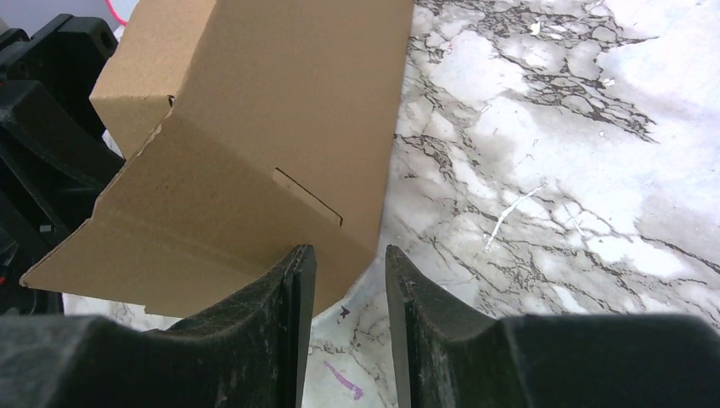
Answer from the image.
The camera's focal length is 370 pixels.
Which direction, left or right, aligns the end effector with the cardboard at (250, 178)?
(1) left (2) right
(1) left

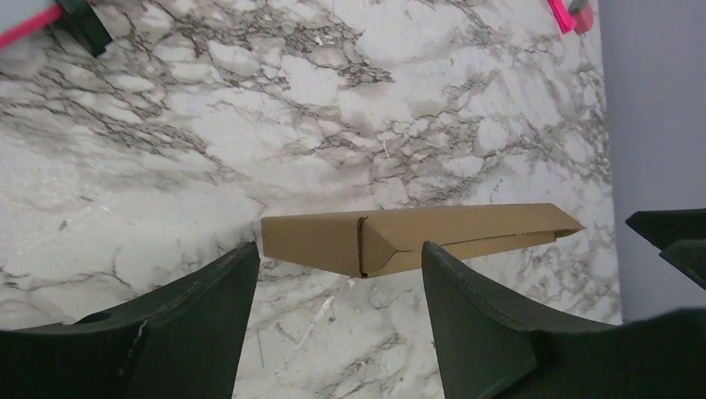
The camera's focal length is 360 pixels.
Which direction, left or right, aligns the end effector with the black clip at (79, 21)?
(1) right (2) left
(2) left

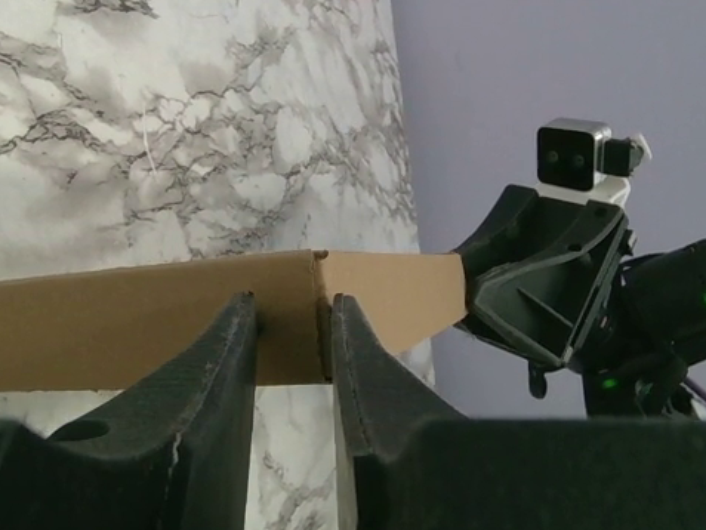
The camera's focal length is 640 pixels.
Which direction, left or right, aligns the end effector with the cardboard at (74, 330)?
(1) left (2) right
(1) left

